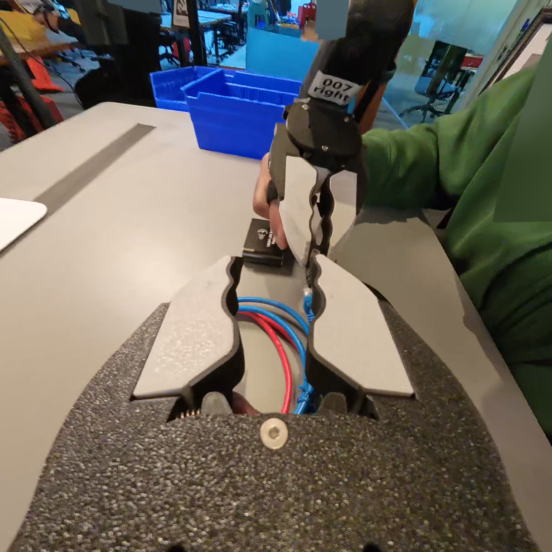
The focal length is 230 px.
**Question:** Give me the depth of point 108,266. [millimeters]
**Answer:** 273mm.

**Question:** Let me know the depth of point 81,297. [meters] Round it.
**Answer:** 0.24m.

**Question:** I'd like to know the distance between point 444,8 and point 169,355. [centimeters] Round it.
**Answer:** 513cm.

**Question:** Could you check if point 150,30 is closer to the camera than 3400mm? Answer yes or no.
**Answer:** Yes.

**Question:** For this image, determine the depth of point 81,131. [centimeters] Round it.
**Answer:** 49cm.

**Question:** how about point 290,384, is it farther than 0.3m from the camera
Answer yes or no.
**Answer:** No.

